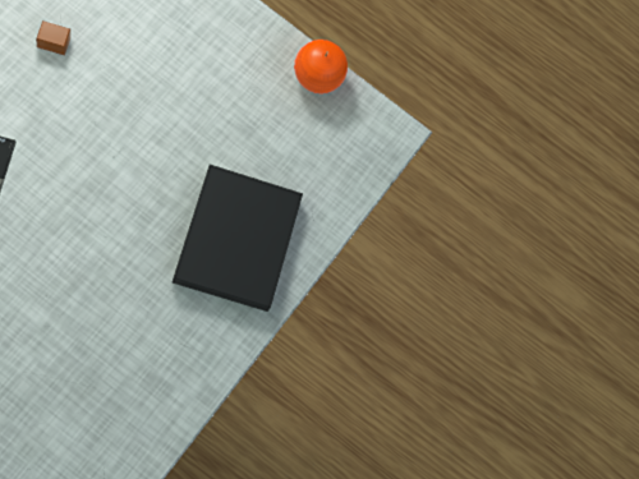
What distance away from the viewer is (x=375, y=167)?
140.0cm

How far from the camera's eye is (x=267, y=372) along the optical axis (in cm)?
224.4

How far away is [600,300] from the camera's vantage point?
242.5 centimetres

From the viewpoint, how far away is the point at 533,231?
8.014 ft

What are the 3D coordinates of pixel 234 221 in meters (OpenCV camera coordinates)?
(-0.099, -0.021, 1.319)

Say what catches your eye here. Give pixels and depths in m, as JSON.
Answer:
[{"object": "box", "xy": [238, 238], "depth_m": 1.314}, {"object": "block", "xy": [53, 37], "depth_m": 1.342}]

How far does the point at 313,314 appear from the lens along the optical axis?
2.30m

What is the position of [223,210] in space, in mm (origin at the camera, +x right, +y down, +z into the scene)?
(-113, -34, 1321)

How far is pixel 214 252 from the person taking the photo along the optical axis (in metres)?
1.30

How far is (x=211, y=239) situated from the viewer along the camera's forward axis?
130.8 cm

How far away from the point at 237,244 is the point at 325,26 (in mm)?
1276

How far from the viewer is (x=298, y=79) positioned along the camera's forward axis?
1385mm

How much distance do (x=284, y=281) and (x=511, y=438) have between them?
43.88 inches
